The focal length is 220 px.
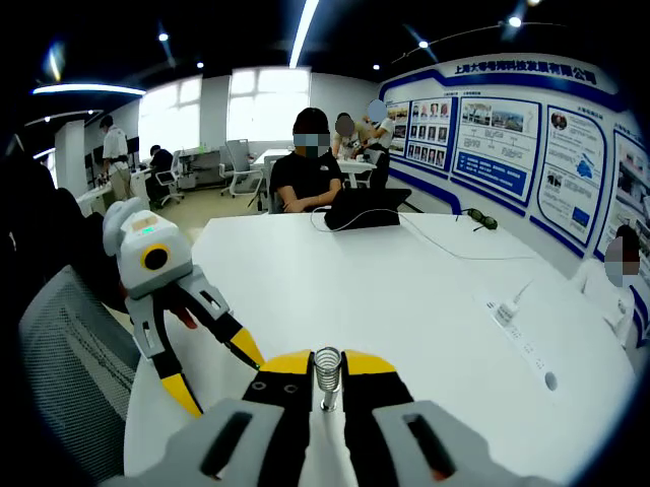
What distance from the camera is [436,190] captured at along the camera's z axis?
267.9 cm

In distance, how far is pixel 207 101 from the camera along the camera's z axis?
10.113 ft

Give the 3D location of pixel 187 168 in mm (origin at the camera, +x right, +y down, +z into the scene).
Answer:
(-2949, -1711, 3532)

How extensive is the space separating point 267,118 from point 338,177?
3653 mm

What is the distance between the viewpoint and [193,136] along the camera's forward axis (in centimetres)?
336.0

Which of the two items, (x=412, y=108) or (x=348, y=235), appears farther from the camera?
(x=412, y=108)

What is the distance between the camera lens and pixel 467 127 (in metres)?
1.84

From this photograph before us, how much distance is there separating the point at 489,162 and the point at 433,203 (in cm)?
115.9

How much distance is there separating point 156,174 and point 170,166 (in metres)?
0.27

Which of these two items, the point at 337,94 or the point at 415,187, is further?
the point at 337,94

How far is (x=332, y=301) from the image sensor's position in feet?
1.07

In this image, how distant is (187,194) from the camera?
366.8 centimetres

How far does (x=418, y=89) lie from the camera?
2.50 m

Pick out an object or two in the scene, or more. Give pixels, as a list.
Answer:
- spring (328,369)

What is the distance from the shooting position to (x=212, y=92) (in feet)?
9.88

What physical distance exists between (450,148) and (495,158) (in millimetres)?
758

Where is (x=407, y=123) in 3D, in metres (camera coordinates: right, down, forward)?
(1.355, -2.187, 3.023)

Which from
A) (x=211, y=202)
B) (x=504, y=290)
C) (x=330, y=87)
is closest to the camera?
(x=504, y=290)
